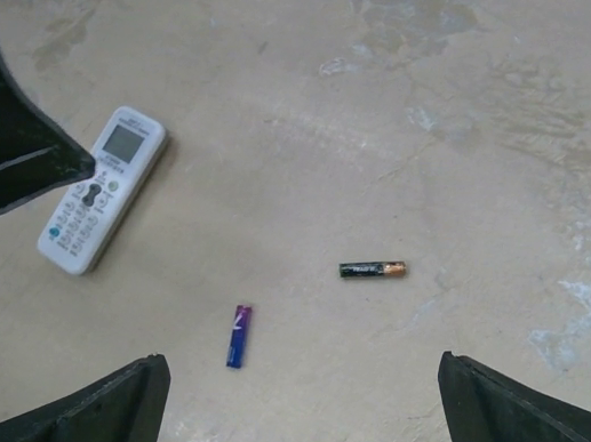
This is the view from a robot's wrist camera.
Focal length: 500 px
Compared with the white remote control, the bluish-purple battery sits to the right in the photo.
The answer for where the bluish-purple battery is vertically in the image relative to the white remote control is down.
